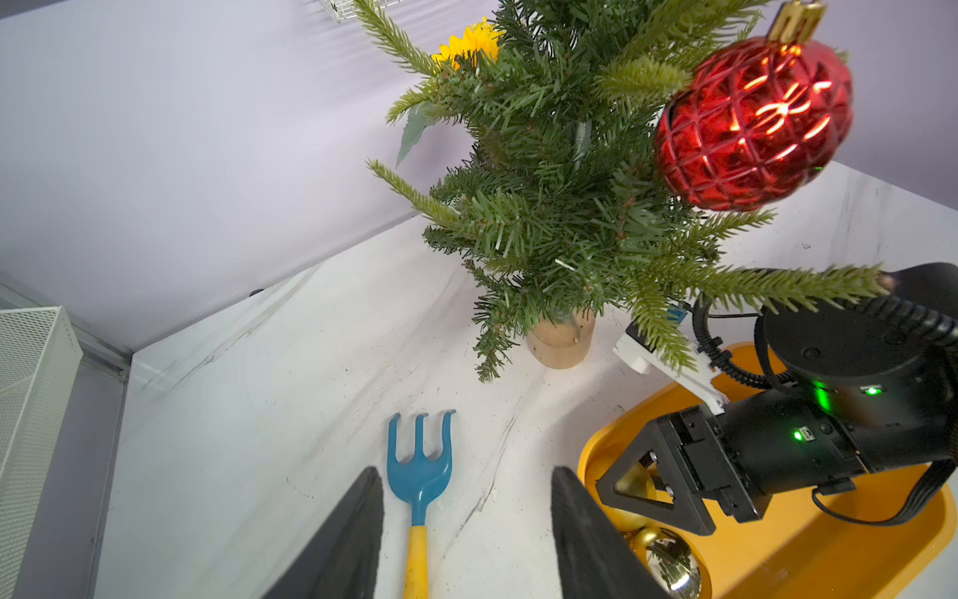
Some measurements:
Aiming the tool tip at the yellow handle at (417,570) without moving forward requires 48 millimetres to the left and 247 millimetres down.
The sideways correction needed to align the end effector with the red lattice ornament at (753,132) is 102 millimetres to the right.
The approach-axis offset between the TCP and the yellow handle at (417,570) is 99 millimetres.
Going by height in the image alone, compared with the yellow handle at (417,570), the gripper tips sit higher.
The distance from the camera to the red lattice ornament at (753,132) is 121 millimetres.
